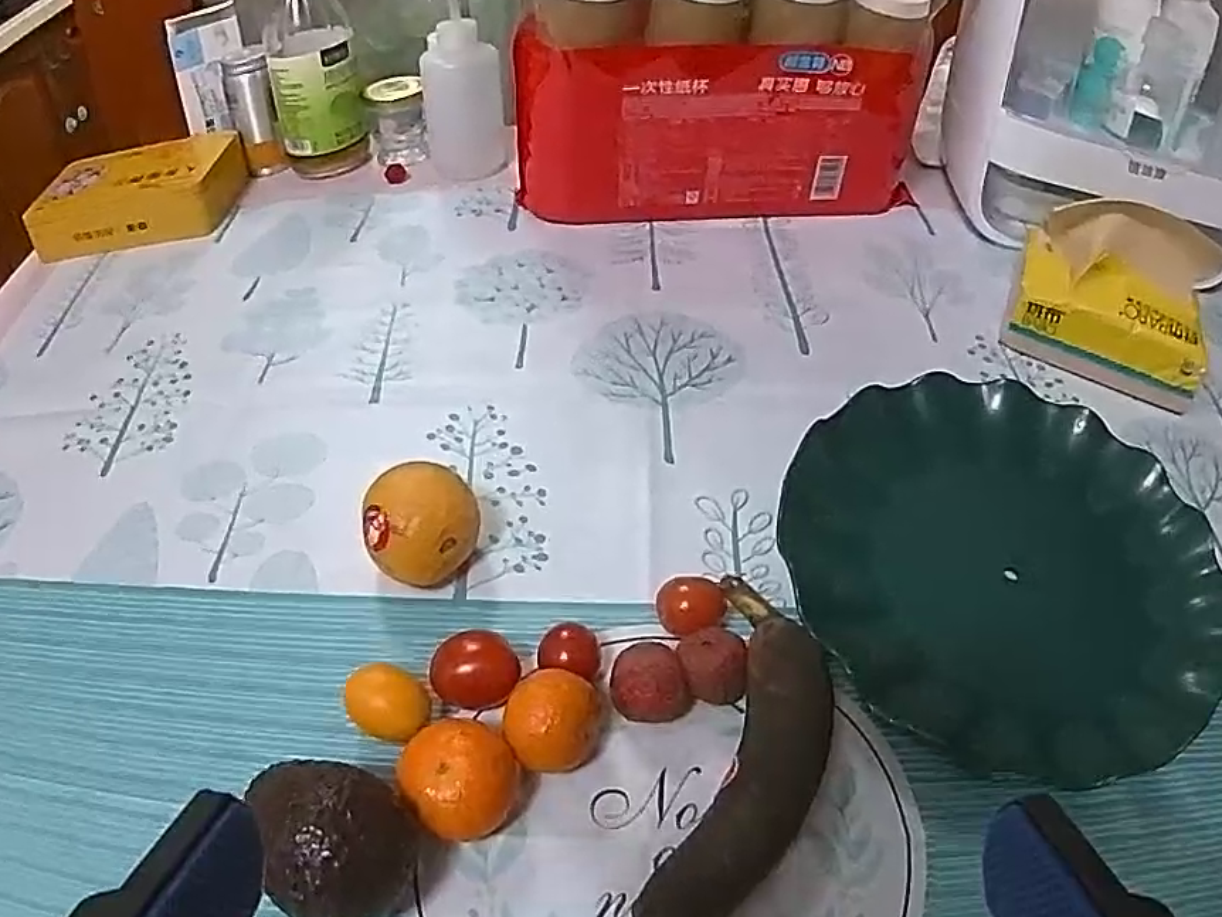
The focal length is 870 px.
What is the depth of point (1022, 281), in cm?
46.8
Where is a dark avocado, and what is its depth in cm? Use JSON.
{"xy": [338, 834], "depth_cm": 26.1}
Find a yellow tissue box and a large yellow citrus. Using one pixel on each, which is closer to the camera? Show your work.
Yellow tissue box: pixel (149, 194), depth ~ 55.4 cm
Large yellow citrus: pixel (417, 520), depth ~ 35.6 cm
Depths: 35.6 < 55.4
Closer to the camera: large yellow citrus
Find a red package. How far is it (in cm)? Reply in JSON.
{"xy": [630, 129], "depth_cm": 50.5}
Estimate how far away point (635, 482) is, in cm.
42.3
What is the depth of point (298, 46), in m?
0.549
